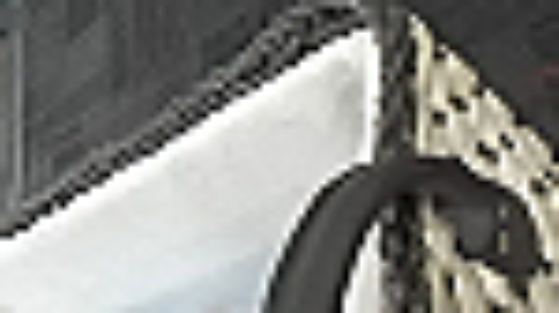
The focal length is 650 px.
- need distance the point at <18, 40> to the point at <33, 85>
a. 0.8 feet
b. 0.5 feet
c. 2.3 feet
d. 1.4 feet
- a.
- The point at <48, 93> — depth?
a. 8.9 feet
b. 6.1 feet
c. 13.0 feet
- b.
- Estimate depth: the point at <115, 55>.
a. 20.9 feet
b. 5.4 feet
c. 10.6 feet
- b.
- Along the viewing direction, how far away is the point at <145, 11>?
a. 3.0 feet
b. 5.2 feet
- b.
